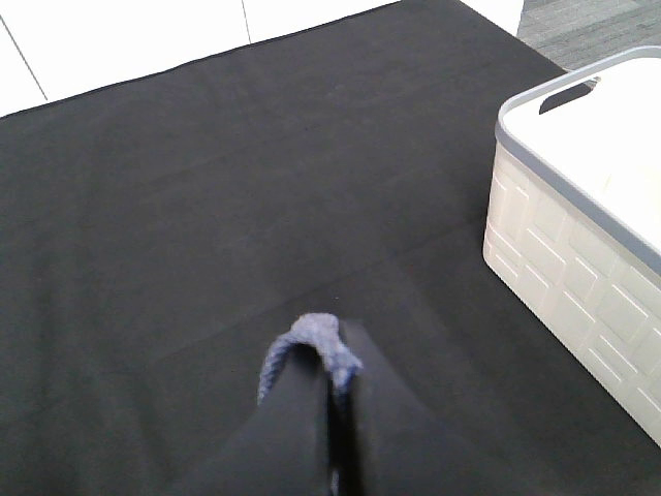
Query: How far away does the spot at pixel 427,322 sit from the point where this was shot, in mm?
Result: It's 583 millimetres away.
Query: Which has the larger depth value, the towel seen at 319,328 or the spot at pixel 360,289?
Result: The spot at pixel 360,289 is more distant.
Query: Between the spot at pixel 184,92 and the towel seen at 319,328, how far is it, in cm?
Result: 89.0 centimetres or so.
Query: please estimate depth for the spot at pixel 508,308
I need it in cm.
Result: Maybe 58.8 centimetres.
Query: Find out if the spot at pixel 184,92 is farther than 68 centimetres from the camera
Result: yes
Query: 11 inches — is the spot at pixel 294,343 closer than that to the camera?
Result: yes
